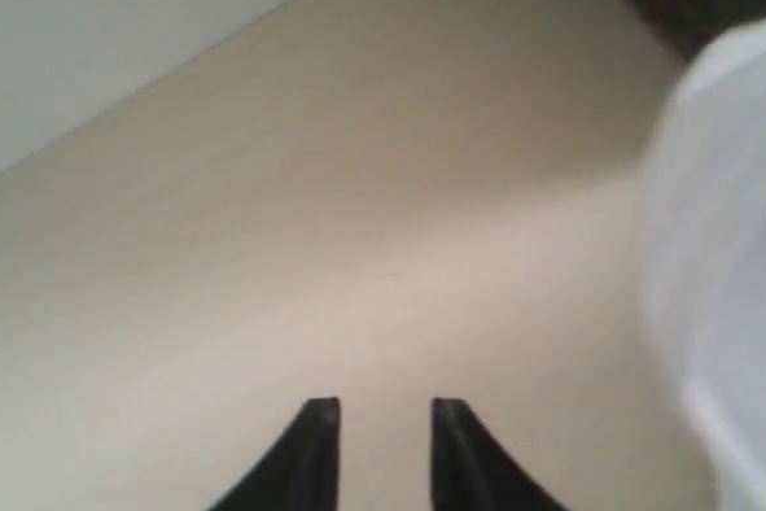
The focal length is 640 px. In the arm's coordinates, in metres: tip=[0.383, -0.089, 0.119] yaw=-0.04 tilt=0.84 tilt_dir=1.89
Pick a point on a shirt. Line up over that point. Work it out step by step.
Shirt: pixel (749, 318)
Spot straight below the gripper: (525, 502)
Offset right in the picture ≈ 0.087 m
Offset up in the picture ≈ 0.062 m
Picture right, in the arm's axes = (cos(yaw), sin(yaw)) = (cos(-0.04), sin(-0.04)) = (0.999, -0.040)
Picture up, in the arm's axes = (-sin(yaw), cos(yaw)) = (0.040, 0.999)
Move = offset right · picture right + offset up · picture up = 0.087 · (0.999, -0.040) + 0.062 · (0.040, 0.999) = (0.089, 0.058) m
Goal = tip + move = (0.383, -0.089) + (0.089, 0.058) = (0.472, -0.031) m
Distance to move = √(0.089² + 0.058²) = 0.106 m
Lined up to begin with (within 0.02 m)? 0.106 ≥ 0.02, so no
